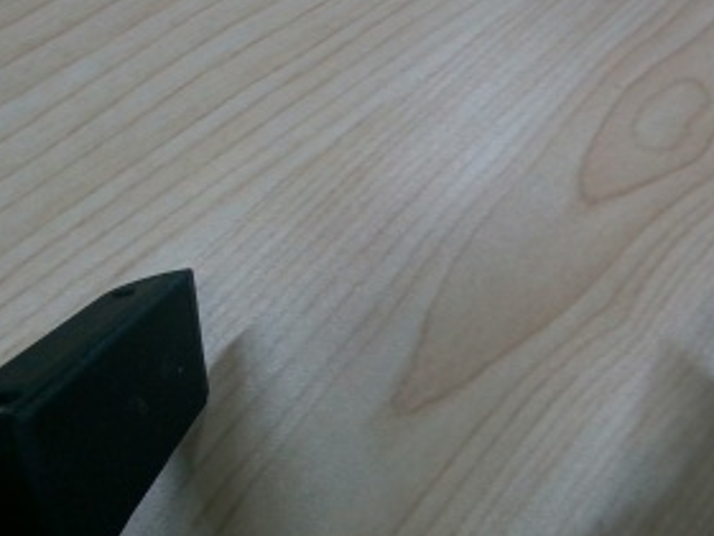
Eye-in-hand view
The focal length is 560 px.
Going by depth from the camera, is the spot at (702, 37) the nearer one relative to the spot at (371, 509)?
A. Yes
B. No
B
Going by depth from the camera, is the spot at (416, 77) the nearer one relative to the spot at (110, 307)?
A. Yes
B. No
B
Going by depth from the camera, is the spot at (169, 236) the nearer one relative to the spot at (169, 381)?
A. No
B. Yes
A
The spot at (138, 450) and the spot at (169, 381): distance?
1.0 centimeters
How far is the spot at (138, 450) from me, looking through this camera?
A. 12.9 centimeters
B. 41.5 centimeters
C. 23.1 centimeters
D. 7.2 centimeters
D
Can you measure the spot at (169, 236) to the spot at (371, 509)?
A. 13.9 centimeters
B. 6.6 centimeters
B
